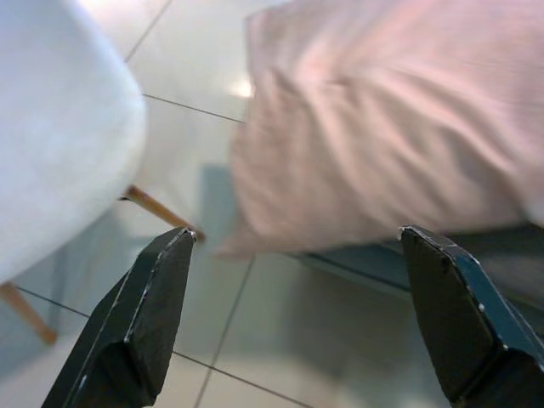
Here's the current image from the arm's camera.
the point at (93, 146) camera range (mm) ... 404
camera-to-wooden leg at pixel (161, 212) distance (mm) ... 636
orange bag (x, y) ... Not in view.
